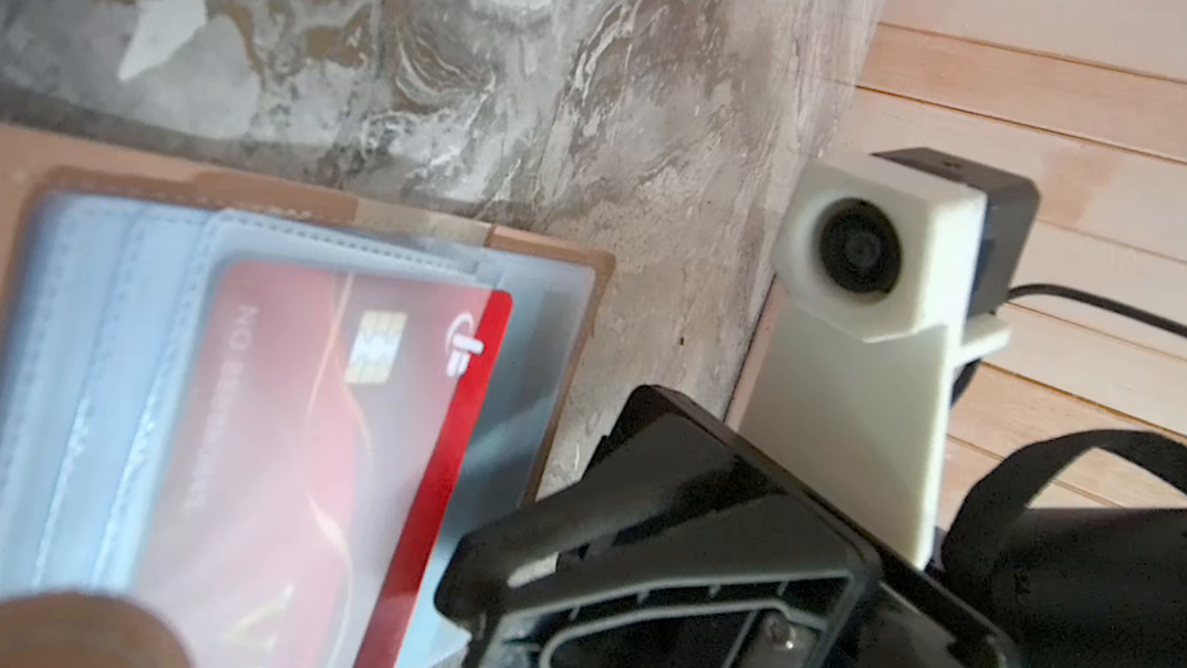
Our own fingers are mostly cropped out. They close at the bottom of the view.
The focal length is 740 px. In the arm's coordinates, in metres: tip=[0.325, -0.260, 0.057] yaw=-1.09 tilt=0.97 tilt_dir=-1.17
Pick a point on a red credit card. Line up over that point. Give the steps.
Red credit card: at (342, 369)
Going straight down, the gripper lands at: (276, 525)
Gap right in the picture: about 0.016 m
Gap up in the picture: about 0.018 m
Picture right, in the arm's axes = (cos(yaw), sin(yaw)) = (cos(-1.09), sin(-1.09)) = (0.462, -0.887)
Picture up, in the arm's axes = (-sin(yaw), cos(yaw)) = (0.887, 0.462)
Move = gap right * picture right + gap up * picture up = 0.016 * (0.462, -0.887) + 0.018 * (0.887, 0.462) = (0.023, -0.006) m
Target = tip + move = (0.325, -0.260) + (0.023, -0.006) = (0.348, -0.266) m
Length of the move = sqrt(0.023^2 + (-0.006)^2) = 0.024 m
Lined up before moving (within 0.02 m)? 0.024 >= 0.02, so no
